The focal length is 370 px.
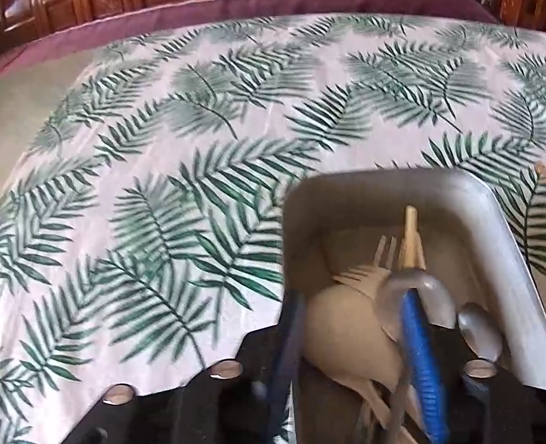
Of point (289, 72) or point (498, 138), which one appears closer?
point (498, 138)

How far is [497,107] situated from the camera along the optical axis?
32.1 cm

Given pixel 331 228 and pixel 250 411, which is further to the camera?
pixel 331 228

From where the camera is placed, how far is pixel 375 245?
231mm

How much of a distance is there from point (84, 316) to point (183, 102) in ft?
0.810

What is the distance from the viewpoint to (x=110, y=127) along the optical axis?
0.369 m

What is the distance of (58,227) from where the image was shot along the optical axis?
0.283m

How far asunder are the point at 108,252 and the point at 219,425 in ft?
0.741

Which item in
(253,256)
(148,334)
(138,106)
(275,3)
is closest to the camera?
(148,334)

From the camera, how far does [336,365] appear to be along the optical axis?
170 millimetres

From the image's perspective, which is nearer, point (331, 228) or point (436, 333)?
point (436, 333)

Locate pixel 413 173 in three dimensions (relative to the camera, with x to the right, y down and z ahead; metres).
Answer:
(0.082, -0.029, 0.203)

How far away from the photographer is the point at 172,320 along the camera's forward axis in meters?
0.221

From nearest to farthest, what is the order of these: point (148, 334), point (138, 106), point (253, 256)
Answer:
point (148, 334)
point (253, 256)
point (138, 106)

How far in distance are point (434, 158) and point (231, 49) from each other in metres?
0.312

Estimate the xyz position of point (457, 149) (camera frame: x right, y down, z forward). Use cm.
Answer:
(15.8, -6.4, 28.6)

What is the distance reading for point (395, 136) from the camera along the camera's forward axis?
304mm

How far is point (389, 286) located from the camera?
0.185 meters

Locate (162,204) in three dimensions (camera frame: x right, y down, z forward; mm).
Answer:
(-89, -13, 284)

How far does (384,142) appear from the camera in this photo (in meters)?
0.300

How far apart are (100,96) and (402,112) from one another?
1.213 ft

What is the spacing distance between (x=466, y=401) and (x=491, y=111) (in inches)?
13.65

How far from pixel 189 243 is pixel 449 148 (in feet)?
0.747
